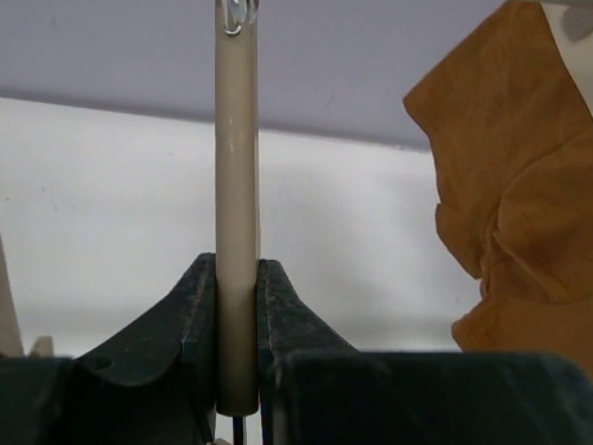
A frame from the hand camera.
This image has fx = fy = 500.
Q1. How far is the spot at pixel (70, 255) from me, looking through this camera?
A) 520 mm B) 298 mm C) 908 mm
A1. A)

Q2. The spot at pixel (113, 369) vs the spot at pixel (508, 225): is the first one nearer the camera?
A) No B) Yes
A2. B)

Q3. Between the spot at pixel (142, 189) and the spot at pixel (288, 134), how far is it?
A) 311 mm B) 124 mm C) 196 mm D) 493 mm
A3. C)

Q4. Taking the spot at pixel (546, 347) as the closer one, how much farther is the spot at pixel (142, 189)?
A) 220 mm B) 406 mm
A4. A)

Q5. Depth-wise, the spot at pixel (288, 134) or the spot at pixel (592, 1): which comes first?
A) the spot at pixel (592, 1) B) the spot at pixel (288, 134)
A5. A)

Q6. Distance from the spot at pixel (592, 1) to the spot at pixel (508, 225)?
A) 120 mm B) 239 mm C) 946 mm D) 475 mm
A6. B)

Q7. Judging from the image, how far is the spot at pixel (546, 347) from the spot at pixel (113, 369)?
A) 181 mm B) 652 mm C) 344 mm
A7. C)

